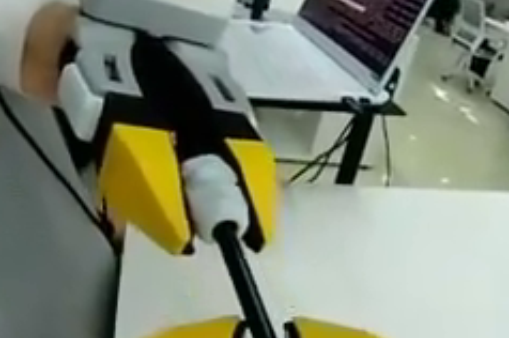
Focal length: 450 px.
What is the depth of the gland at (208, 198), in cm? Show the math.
Real size ≈ 1.8 cm
Opposite edges: (189, 203), (241, 190)
Size in the image = √((241 − 189)² + (203 − 190)²) = 54 px
Depth = focal length × real size ÷ size in the image = 450 × 1.8 ÷ 54 = 15.0 cm
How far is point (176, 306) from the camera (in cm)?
38.8
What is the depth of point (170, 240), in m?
0.136
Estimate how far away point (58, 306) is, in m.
0.304
